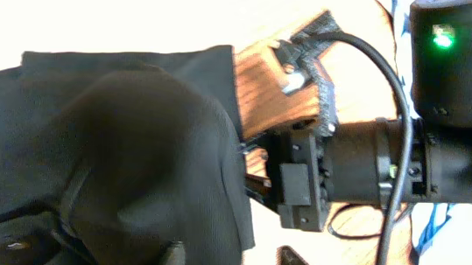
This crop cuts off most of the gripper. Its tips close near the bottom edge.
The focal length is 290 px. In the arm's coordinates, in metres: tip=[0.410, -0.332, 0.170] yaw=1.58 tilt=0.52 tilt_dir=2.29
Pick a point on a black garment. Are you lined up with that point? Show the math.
Black garment: pixel (47, 142)
Where the gripper would land: (152, 170)
Offset right in the image ≈ -0.076 m
Offset up in the image ≈ 0.027 m
Image right, in the arm's axes = (cos(yaw), sin(yaw)) = (cos(1.58), sin(1.58)) = (-0.009, 1.000)
Image up, in the arm's axes = (-sin(yaw), cos(yaw)) = (-1.000, -0.009)
Move = offset right × image right + offset up × image up = -0.076 × (-0.009, 1.000) + 0.027 × (-1.000, -0.009) = (-0.026, -0.076) m
Target = tip + move = (0.410, -0.332) + (-0.026, -0.076) = (0.384, -0.408) m
Distance to move = √((-0.026)² + (-0.076)²) = 0.080 m
Lined up (within 0.02 m)? 0.080 ≥ 0.02, so no
